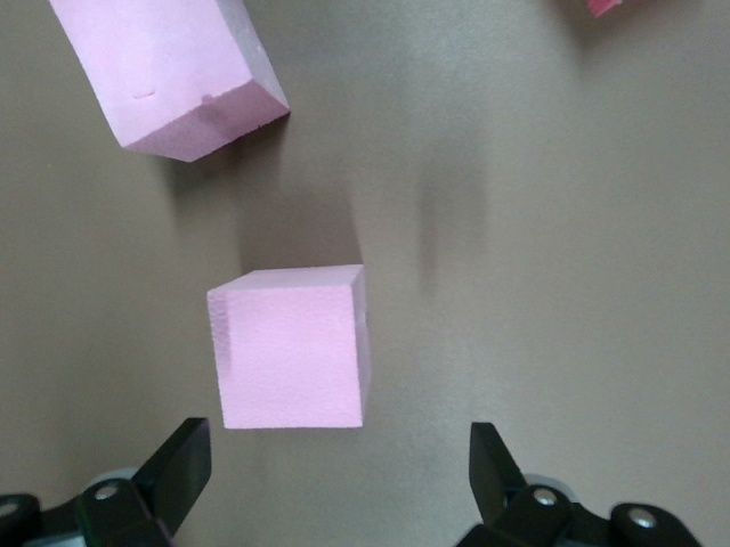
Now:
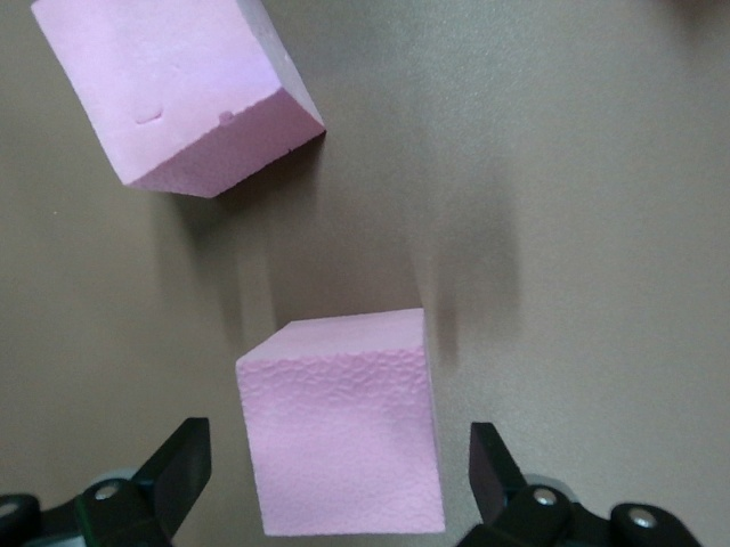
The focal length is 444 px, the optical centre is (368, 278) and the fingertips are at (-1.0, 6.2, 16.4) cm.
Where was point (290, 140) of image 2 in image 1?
[259, 119]
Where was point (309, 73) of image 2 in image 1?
[278, 61]
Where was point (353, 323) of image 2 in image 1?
[302, 272]
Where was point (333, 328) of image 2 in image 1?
[287, 275]
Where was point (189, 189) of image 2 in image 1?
[173, 154]
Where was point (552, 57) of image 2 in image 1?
[477, 65]
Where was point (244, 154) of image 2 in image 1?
[220, 128]
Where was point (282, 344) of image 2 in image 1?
[245, 283]
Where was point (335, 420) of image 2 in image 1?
[283, 340]
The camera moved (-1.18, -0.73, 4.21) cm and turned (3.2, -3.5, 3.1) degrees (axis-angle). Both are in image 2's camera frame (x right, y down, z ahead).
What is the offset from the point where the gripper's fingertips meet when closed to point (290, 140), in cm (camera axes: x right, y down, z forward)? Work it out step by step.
In image 1: (259, 119)
Lens distortion: small, but the point shifts too little to triangulate reliably
Depth: about 17.4 cm
Right of the camera = (x - centre x) * depth / focal length = (290 - 368) * 17.4 / 444 = -3.1 cm
Down from the camera = (y - centre y) * depth / focal length = (140 - 278) * 17.4 / 444 = -5.4 cm
From the fingertips = (right, down, depth) - fingertips = (-3.1, -5.4, 17.4) - (-1.0, 6.2, 16.4) = (-2.1, -11.6, 1.0) cm
Between the fingers? no
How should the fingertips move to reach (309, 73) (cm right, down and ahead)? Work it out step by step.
In image 1: (278, 61)
Lens distortion: small
With the camera's turn undone = (278, 61) rotated by (-3.2, 3.5, -3.1) degrees = (297, 97)
Shift in y = 97 - 73 = 24 px
Pixels from centre = 97 - 278 = -181 px
Depth = (focal length * move down - pixels from centre * move ahead) / shift = (444 * (-0.73) - (-181) * 4.21) / 24 = (-324.12 - (-762.01)) / 24 = 437.89 / 24 = 18.2 cm
Right of the camera = (x - centre x) * depth / focal length = (309 - 368) * 18.2 / 444 = -2.4 cm
Down from the camera = (y - centre y) * depth / focal length = (73 - 278) * 18.2 / 444 = -8.4 cm
From the fingertips = (right, down, depth) - fingertips = (-2.4, -8.4, 18.2) - (-1.0, 6.2, 16.4) = (-1.4, -14.6, 1.8) cm
Between the fingers? no
